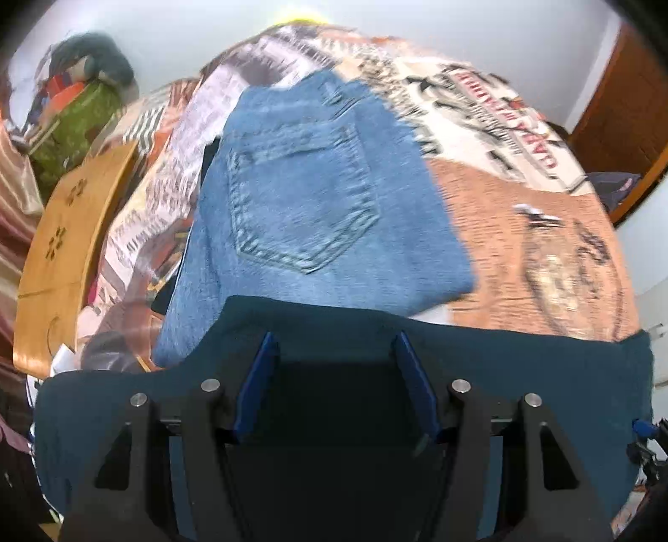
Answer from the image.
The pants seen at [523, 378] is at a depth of 10.6 cm.
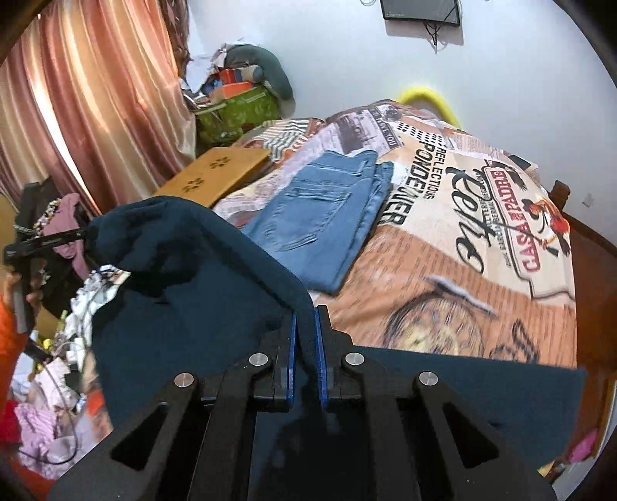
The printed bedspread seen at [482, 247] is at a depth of 29.4 cm.
